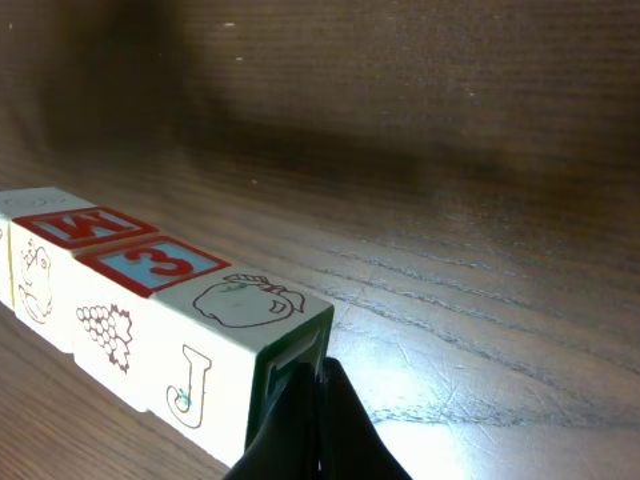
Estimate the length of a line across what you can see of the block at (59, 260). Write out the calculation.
Real size ≈ 4.0 cm
Endpoints: (19, 318), (98, 207)
Apparent size = √((98 − 19)² + (318 − 207)²) = 136 px
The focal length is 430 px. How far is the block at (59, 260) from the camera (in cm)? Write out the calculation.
Depth = focal length × real size ÷ apparent size = 430 × 4.0 ÷ 136 = 12.6 cm
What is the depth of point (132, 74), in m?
0.230
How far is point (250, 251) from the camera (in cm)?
20.4
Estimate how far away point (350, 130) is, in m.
0.179
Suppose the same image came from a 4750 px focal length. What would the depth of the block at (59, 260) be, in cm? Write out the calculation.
Depth = focal length × real size ÷ apparent size = 4750 × 4.0 ÷ 136 = 139.7 cm
